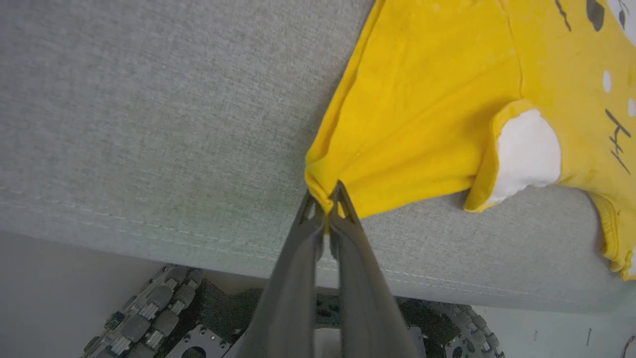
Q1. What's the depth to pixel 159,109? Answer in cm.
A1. Close to 10.3 cm.

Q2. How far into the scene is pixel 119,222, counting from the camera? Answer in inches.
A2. It's about 4.3 in away.

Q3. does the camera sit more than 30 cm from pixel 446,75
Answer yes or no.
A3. no

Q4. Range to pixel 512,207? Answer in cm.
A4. Estimated at 18.1 cm.

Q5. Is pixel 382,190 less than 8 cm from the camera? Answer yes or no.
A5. no

